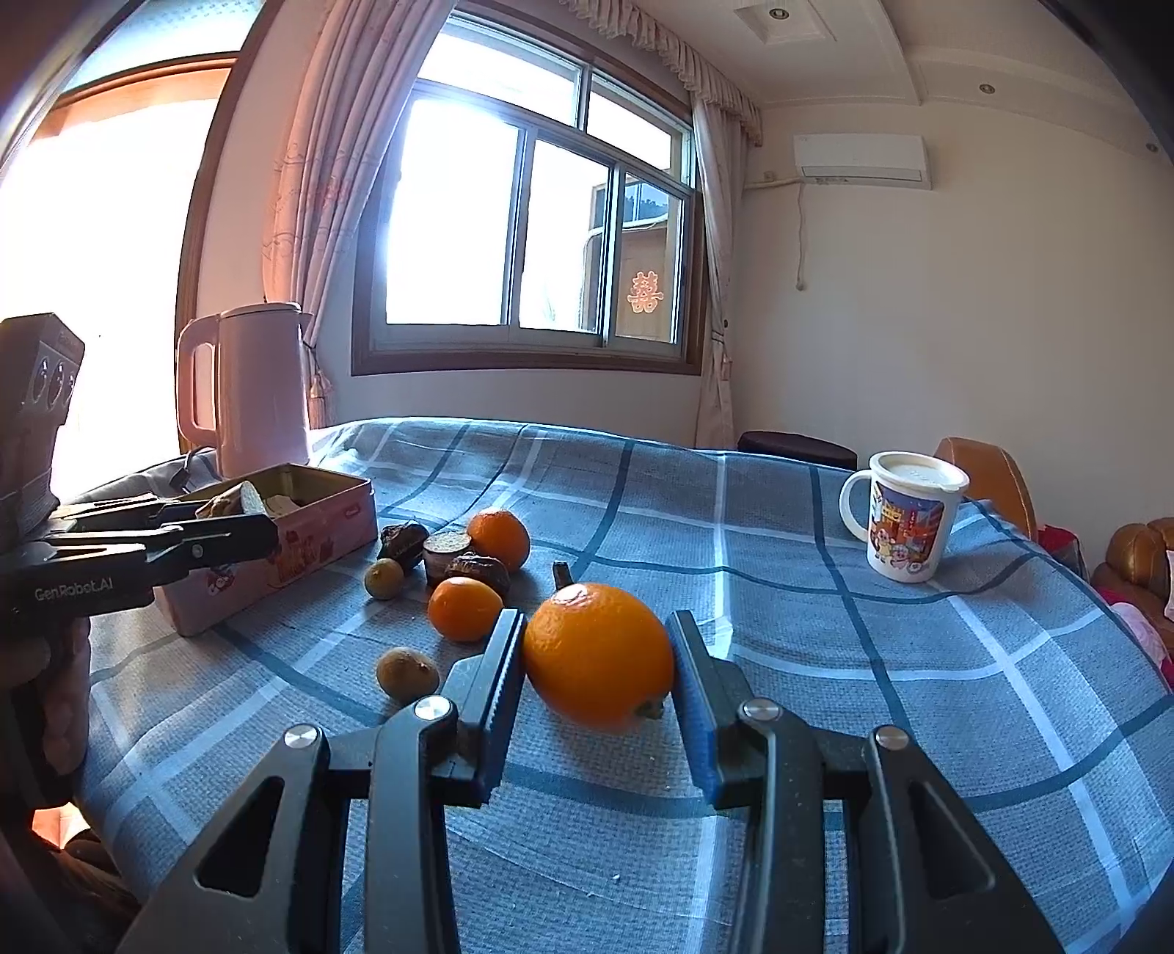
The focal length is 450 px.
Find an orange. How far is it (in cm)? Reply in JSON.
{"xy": [596, 654], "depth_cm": 9.6}
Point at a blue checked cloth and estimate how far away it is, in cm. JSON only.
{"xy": [601, 879], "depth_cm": 11.1}
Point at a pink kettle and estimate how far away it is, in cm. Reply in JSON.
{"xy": [250, 385], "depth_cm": 42.0}
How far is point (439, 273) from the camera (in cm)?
133.7
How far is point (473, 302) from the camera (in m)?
1.475
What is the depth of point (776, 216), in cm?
210.8
